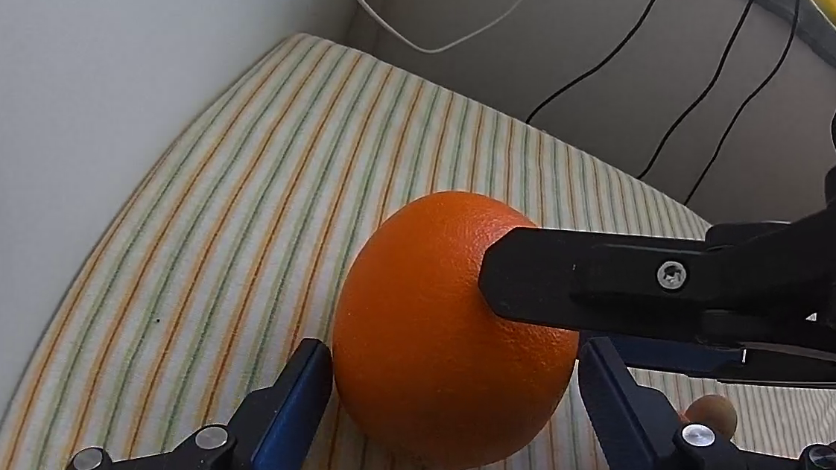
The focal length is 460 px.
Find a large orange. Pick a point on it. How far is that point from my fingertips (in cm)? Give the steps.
Where the fingertips would meet: at (456, 345), depth ≈ 13.1 cm
Large orange: at (451, 384), depth ≈ 8.8 cm
Forward = object depth - fingertip depth = 8.8 - 13.1 = -4.3 cm
Right of the fingertips ≈ -0.1 cm
Down from the fingertips ≈ -0.3 cm
Total distance = √(forward² + right² + down²) = √((-4.3)² + (-0.1)² + (-0.3)²) = 4.3 cm
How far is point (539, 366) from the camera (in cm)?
9.2
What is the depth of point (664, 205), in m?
0.273
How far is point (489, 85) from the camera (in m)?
0.412
